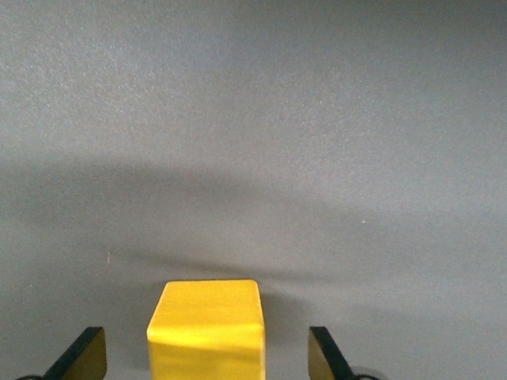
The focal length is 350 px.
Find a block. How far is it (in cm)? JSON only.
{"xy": [205, 332], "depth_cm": 14.4}
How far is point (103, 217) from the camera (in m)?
0.186
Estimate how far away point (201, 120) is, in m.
0.175
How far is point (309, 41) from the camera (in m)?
0.167
